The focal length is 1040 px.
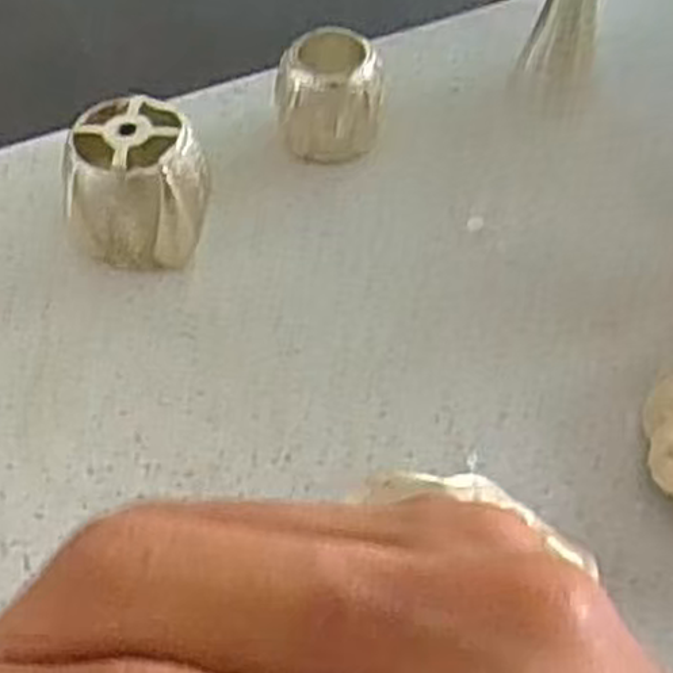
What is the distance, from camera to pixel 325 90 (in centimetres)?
30.8

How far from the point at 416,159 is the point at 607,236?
2.44 inches

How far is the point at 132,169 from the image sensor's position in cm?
27.3

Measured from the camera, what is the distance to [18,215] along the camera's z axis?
0.308m

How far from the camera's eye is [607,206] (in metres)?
0.316

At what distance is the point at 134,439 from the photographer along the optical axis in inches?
10.22

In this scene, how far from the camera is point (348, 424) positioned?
10.36 inches

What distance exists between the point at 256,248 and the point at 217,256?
0.012 m

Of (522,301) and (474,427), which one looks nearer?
(474,427)

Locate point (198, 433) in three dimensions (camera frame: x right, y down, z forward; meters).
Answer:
(-0.035, 0.025, 0.261)

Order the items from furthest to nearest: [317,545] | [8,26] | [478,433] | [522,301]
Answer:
[8,26], [522,301], [478,433], [317,545]

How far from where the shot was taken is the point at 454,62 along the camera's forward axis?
363 mm

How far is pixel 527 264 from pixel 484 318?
2.5 cm

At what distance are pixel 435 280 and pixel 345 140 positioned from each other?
5.6 centimetres

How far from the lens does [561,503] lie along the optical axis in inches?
9.93

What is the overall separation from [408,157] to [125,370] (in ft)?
0.379

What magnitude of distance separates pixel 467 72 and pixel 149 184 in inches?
5.32

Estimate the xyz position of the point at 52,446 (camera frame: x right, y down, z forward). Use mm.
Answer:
(-72, 28, 258)

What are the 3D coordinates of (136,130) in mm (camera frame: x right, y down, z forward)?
(-54, -56, 279)

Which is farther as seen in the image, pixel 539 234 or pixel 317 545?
pixel 539 234

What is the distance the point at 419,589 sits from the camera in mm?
112

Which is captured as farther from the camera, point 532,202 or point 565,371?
point 532,202

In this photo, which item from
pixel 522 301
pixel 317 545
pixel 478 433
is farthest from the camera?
pixel 522 301
